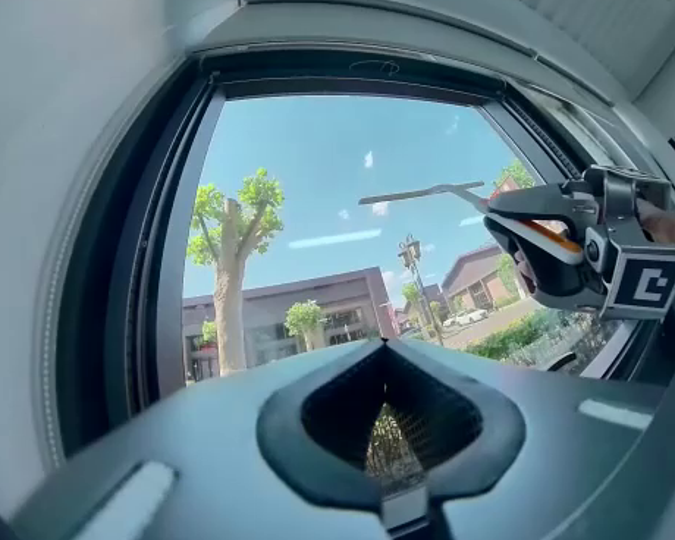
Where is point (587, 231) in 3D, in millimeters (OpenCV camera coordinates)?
(201, -23, 109)

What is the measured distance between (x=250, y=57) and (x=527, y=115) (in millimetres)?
678

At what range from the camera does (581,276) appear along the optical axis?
0.377 feet

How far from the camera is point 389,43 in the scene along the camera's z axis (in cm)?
29.0

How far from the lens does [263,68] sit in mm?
328

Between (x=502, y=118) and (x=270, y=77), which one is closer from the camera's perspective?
(x=270, y=77)

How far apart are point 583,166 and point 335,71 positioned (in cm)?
60.1

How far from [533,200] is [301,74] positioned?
1.517 ft

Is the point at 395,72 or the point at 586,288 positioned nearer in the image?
the point at 586,288

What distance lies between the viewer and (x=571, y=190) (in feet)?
0.400

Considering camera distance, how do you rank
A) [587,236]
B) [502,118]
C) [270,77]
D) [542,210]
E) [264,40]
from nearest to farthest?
[587,236] → [542,210] → [264,40] → [270,77] → [502,118]

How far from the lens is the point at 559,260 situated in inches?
5.15

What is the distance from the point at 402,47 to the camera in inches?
11.67

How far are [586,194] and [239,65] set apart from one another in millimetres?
576

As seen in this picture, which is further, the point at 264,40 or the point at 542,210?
the point at 264,40

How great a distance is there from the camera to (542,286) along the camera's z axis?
0.463 ft

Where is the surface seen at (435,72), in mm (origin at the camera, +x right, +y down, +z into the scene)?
(214, -466, 362)

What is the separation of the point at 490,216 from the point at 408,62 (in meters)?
0.441

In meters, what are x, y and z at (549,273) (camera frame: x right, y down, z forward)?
(0.178, 0.011, 0.138)

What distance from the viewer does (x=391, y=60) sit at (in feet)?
1.115

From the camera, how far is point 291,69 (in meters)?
0.337

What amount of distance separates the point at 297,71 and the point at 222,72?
0.151 m

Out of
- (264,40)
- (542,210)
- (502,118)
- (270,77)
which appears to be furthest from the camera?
(502,118)
